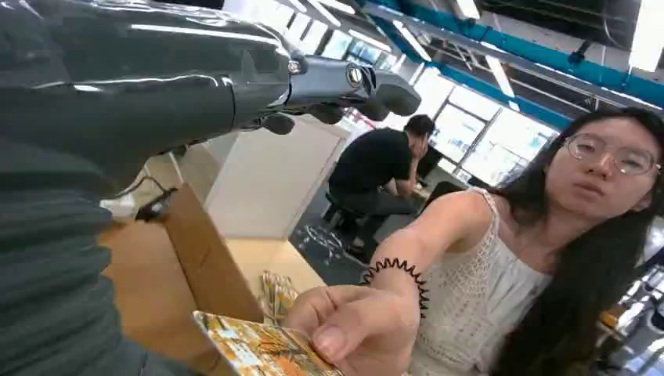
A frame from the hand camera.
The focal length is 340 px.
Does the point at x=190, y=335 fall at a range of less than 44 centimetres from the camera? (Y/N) Y
